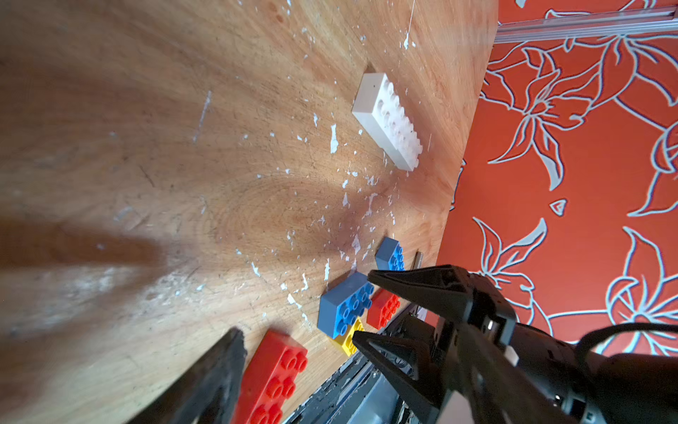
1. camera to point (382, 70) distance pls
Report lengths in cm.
21 cm from the camera.
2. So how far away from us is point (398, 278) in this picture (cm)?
It's about 23 cm away.
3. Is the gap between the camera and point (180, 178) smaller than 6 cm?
No
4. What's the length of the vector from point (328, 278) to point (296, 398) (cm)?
roughly 11 cm
